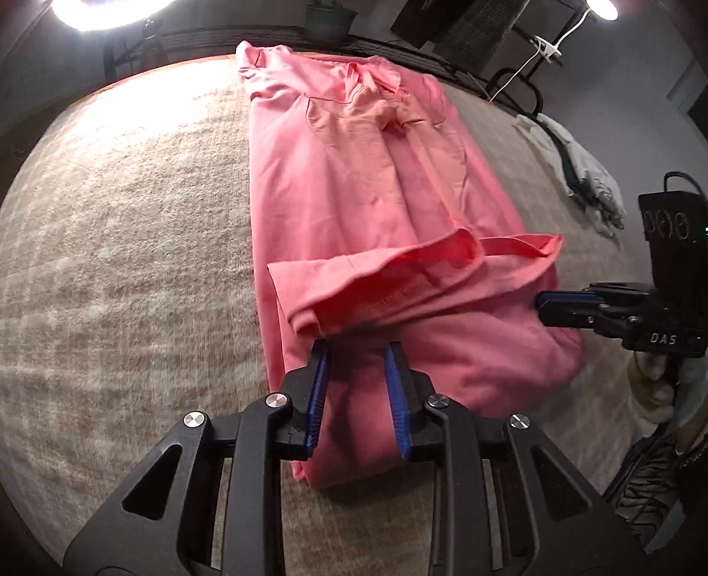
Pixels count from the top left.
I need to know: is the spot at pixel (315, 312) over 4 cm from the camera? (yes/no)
yes
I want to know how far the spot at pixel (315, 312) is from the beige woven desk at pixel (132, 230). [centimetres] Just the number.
14.6
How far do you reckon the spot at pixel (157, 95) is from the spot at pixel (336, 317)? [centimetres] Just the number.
33.9
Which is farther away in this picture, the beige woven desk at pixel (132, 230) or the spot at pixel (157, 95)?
spot at pixel (157, 95)
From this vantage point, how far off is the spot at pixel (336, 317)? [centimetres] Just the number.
11.5
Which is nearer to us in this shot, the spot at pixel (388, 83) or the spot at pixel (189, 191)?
spot at pixel (189, 191)
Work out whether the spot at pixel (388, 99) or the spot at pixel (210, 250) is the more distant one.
spot at pixel (388, 99)
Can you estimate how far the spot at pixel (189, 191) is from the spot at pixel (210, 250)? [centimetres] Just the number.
5.5
